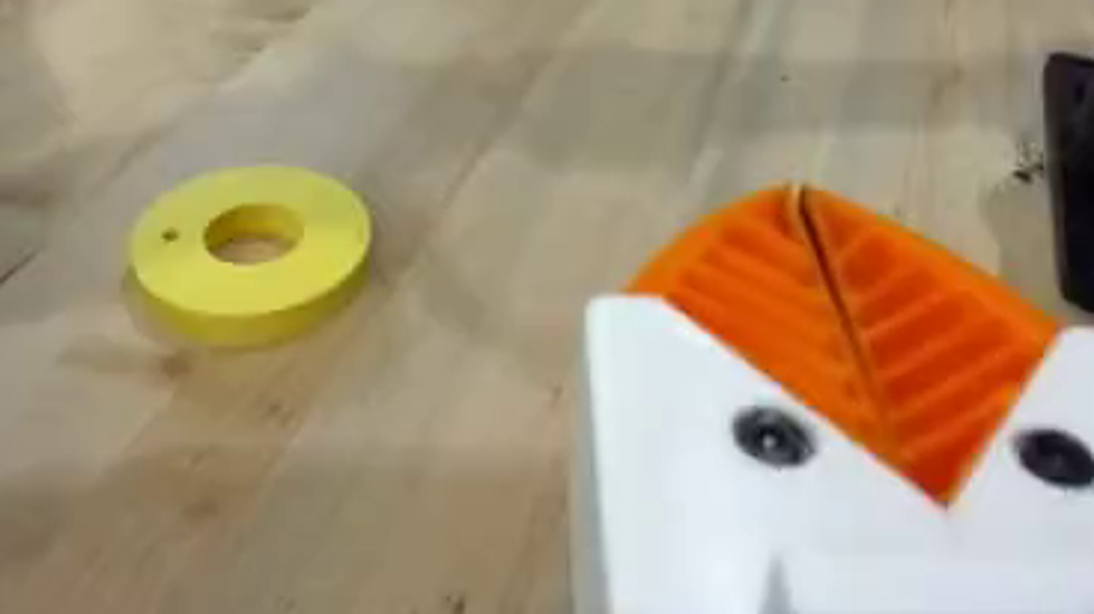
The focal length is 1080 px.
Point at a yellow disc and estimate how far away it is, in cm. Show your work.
Pixel: (228, 302)
Edge pixels: (132, 256), (365, 256)
Size in pixels = 365 - 132 = 233 px
Actual size ≈ 8.5 cm
Distance from the camera = focal length * actual size / size in pixels = 1080 * 8.5 / 233 = 39.4 cm
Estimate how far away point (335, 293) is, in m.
0.398
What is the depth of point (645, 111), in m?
0.526
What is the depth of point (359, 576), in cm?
31.6
